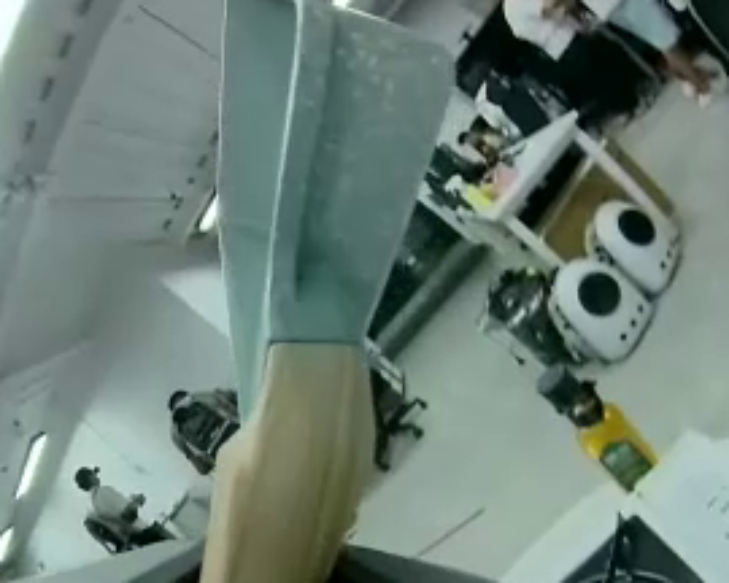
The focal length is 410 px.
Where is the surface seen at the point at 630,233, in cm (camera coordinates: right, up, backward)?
(109.3, 25.7, -161.5)

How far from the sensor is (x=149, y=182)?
290.7 cm

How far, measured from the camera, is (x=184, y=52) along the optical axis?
2.37 meters

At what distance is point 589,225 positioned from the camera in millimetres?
1774

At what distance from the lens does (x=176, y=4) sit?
6.702ft

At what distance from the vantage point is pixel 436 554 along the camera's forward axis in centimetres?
169.6

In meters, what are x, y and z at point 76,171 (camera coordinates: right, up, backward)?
(-1.709, 0.802, -2.102)

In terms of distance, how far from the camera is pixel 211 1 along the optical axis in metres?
2.29

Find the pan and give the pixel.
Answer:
(314, 179)

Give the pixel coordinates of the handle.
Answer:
[268,473]

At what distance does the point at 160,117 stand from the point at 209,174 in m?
1.15

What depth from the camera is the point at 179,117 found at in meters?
2.76

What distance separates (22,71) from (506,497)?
290.4cm

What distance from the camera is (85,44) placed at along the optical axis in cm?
158.9

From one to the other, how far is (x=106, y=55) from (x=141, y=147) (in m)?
1.02
